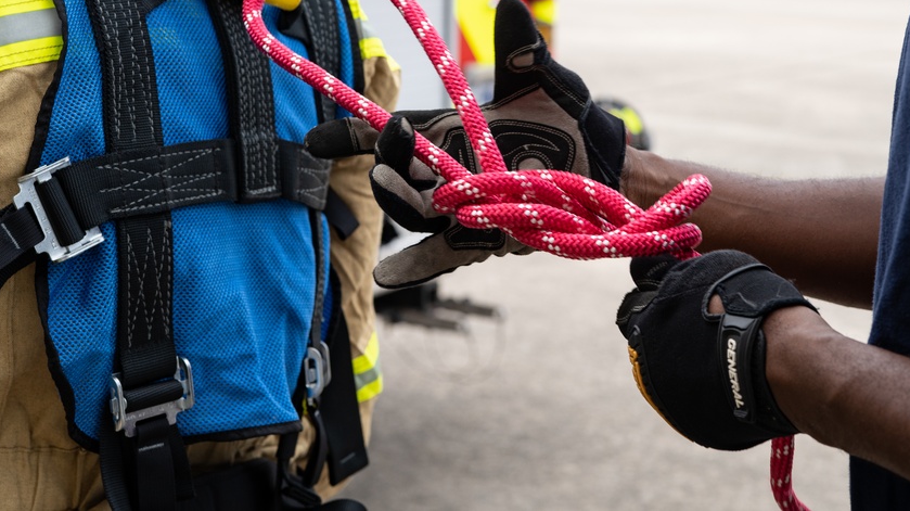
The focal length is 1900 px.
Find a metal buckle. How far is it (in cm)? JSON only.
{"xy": [45, 219], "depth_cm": 114.4}
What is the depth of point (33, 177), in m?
1.150
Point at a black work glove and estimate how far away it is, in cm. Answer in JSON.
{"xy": [518, 128], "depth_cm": 128.1}
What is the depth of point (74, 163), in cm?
116.7
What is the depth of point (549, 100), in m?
1.282
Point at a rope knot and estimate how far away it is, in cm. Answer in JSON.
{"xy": [575, 213], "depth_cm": 117.6}
